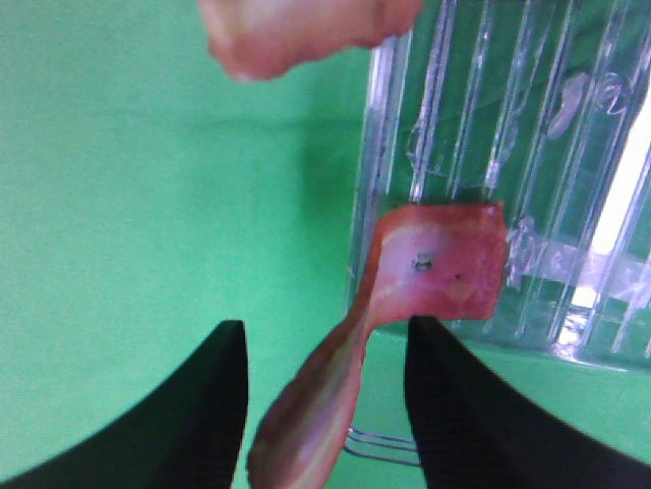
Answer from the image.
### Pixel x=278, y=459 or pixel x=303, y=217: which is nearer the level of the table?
pixel x=303, y=217

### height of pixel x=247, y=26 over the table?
9.3 cm

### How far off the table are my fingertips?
6.0 cm

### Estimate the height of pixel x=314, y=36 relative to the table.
8.1 cm

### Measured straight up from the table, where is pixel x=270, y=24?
8.9 cm

